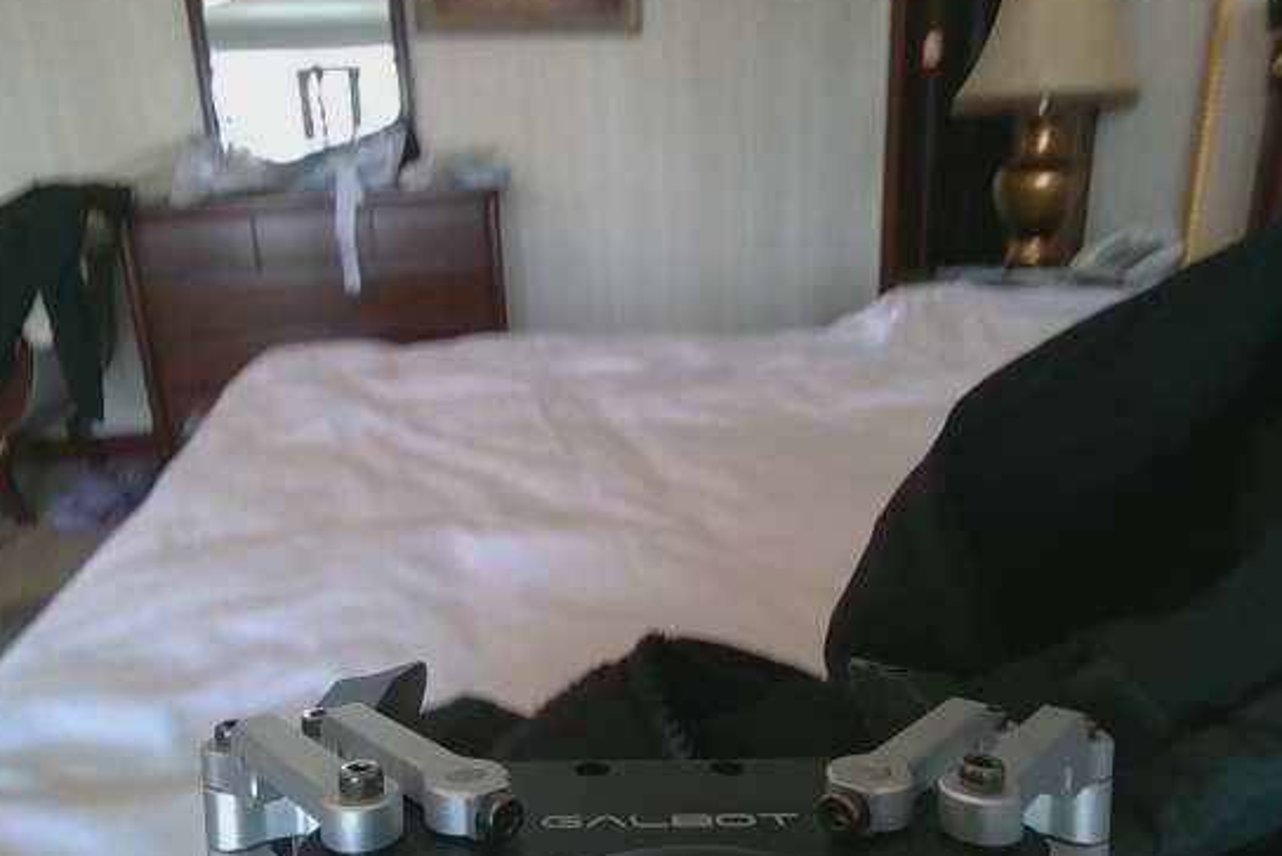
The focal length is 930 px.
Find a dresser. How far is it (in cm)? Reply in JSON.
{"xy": [234, 279], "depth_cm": 287.5}
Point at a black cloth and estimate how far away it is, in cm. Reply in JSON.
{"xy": [17, 255], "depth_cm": 244.1}
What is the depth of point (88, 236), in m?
2.567
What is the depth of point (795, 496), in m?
0.804
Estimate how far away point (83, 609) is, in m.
0.638
